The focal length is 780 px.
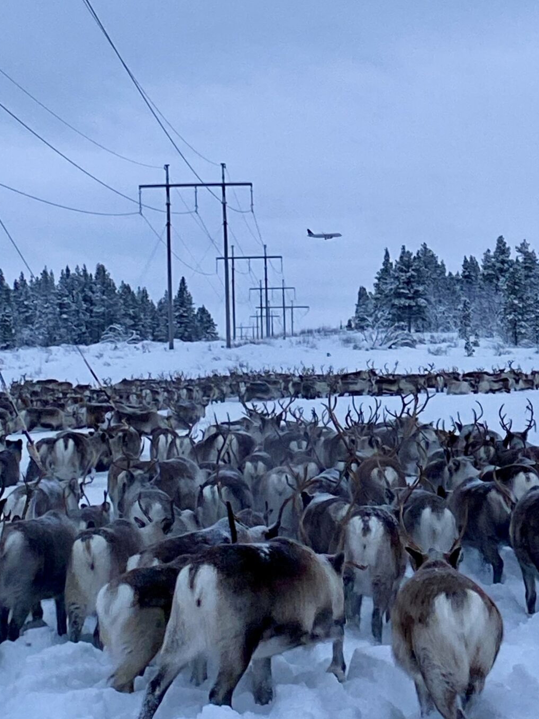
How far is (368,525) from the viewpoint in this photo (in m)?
6.68

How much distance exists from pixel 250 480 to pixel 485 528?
388cm

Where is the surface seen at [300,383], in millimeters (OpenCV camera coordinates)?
(1214, 952, 30810)

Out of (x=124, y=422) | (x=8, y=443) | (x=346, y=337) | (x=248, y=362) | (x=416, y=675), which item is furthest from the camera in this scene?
(x=346, y=337)

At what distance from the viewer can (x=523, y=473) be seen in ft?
30.3

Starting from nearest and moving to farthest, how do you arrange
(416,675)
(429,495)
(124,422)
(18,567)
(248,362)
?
(416,675) → (18,567) → (429,495) → (124,422) → (248,362)

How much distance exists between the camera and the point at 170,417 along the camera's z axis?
60.3 feet

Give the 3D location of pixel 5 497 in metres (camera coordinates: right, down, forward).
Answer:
(-3.73, 1.94, 11.31)

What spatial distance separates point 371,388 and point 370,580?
24.8 metres

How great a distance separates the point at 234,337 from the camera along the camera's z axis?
58354mm

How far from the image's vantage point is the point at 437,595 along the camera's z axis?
469 centimetres

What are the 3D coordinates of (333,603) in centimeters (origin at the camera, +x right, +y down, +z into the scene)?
(45, 172, 560)

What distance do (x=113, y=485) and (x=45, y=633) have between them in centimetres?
407

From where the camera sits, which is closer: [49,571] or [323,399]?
[49,571]

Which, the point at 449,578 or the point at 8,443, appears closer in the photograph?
the point at 449,578

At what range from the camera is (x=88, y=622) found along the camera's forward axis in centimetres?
727

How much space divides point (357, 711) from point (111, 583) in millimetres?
1795

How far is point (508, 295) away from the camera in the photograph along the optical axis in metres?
58.0

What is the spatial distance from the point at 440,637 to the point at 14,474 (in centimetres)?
992

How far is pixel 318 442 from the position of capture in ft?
44.8

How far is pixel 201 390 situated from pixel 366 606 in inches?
790

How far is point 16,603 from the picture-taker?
6.52m

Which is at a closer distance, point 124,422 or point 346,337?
point 124,422
